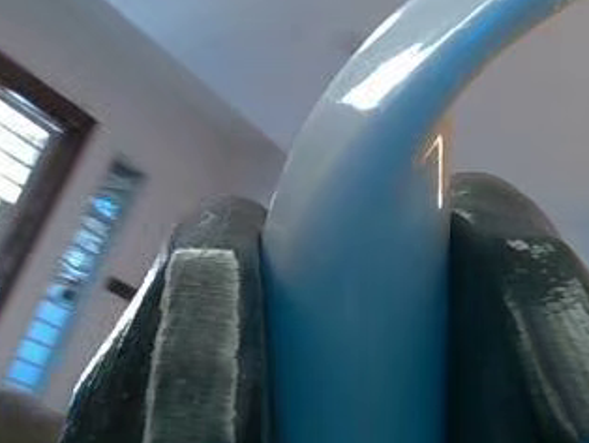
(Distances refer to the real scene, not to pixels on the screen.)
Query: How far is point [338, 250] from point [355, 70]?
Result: 2.2 centimetres
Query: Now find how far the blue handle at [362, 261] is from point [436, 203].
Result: 1.0 centimetres
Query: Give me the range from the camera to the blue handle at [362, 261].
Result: 7.5 centimetres
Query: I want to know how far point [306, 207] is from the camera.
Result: 7.7 centimetres
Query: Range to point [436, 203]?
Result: 7.8 centimetres
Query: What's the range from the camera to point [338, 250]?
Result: 7.5 centimetres
